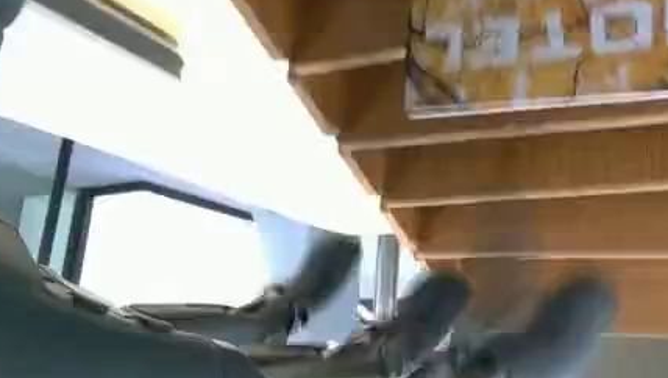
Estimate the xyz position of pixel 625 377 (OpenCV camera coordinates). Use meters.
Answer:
(0.139, 0.091, 0.306)

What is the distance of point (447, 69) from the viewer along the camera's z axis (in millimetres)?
107

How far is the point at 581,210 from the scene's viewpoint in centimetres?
18.5

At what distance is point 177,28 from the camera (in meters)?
0.334

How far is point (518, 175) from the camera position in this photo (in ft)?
0.563

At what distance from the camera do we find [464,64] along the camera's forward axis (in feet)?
0.346

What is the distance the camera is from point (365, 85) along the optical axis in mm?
165

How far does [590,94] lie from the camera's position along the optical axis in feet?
0.313

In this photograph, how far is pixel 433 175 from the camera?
0.601 feet

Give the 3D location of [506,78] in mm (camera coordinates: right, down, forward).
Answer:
(27, -17, 102)

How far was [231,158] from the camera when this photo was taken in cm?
52.7

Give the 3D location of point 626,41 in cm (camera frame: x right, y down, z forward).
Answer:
(4.3, -2.2, 9.4)
